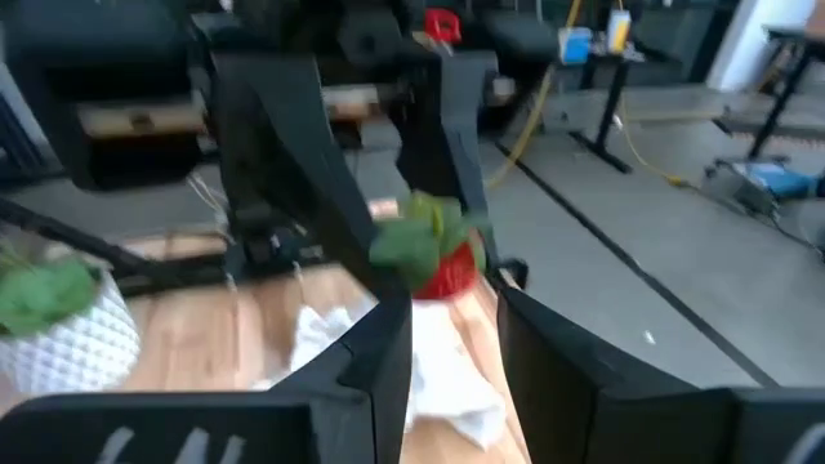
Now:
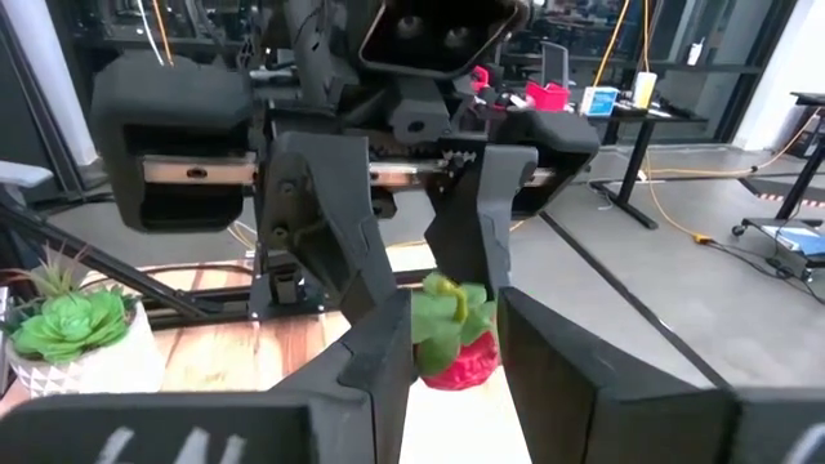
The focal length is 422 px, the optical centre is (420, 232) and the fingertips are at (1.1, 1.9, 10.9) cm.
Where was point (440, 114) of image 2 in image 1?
[389, 26]
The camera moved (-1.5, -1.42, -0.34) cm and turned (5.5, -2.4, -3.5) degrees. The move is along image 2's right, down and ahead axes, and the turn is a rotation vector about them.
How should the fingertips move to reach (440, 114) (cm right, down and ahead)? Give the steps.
In image 1: (389, 26)
Lens distortion: small
Without the rotation = (389, 26) rotated by (-5.5, 2.4, 3.5) degrees = (419, 73)
Parallax in y = 73 - 114 = -41 px
Pixels from centre = 73 - 232 = -159 px
Depth = (focal length · move down - pixels from centre · move ahead) / parallax = (422 · (-1.42) - (-159) · (-0.34)) / (-41) = (-599.24 - 54.06) / (-41) = -653.3 / (-41) = 15.9 cm
Right of the camera = (x - centre x) · depth / focal length = (440 - 420) · 15.9 / 422 = 0.8 cm
Down from the camera = (y - centre y) · depth / focal length = (114 - 232) · 15.9 / 422 = -4.4 cm
From the fingertips = (right, down, depth) - fingertips = (0.8, -4.4, 15.9) - (1.1, 1.9, 10.9) = (-0.3, -6.3, 5.0) cm
Between the fingers? no
